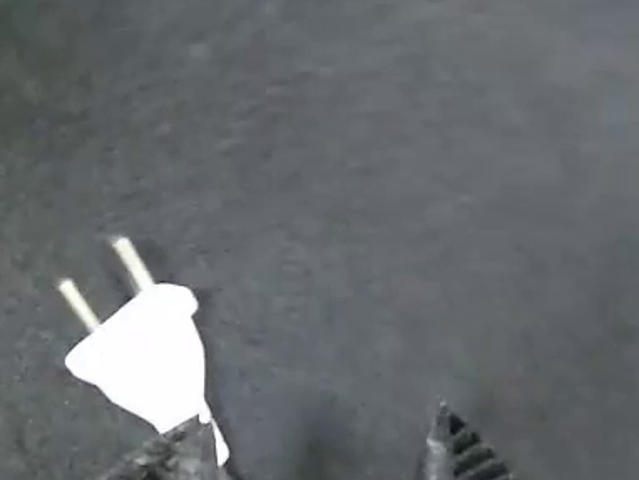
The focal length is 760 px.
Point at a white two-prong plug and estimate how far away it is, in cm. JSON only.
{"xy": [144, 352], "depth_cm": 15.9}
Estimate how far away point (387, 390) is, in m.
0.166
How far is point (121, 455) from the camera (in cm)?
16.9
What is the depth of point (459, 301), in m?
0.159
